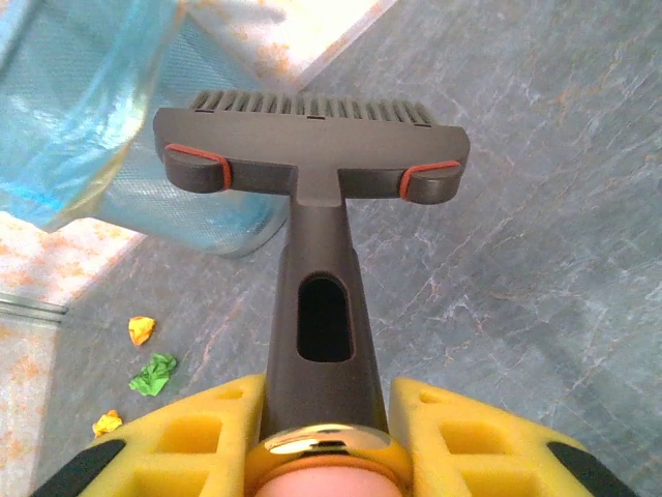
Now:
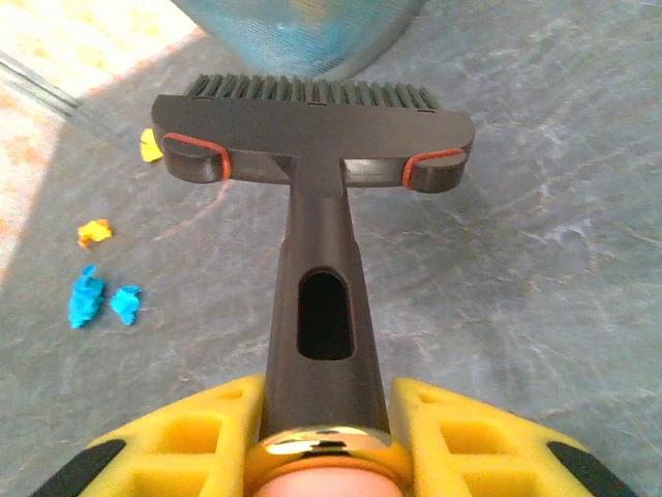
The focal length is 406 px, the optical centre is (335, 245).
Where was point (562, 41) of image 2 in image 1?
hidden
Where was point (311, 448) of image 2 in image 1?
moved
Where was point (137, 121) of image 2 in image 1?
[121, 312]
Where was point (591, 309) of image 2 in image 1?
[489, 360]
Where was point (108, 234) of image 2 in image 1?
[120, 422]
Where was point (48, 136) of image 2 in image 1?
[44, 347]
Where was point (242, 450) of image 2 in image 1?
on the gripper
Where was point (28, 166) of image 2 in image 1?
[32, 381]
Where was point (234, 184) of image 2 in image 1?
[214, 344]
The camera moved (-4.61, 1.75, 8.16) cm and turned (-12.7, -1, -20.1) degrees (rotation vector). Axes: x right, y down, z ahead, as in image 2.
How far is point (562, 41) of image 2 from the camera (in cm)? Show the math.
Match in image 1: hidden, so can't triangulate
Estimated depth ≈ 27.6 cm
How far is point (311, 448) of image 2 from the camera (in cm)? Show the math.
Match in image 1: it moved, so can't triangulate
Estimated depth ≈ 6.5 cm
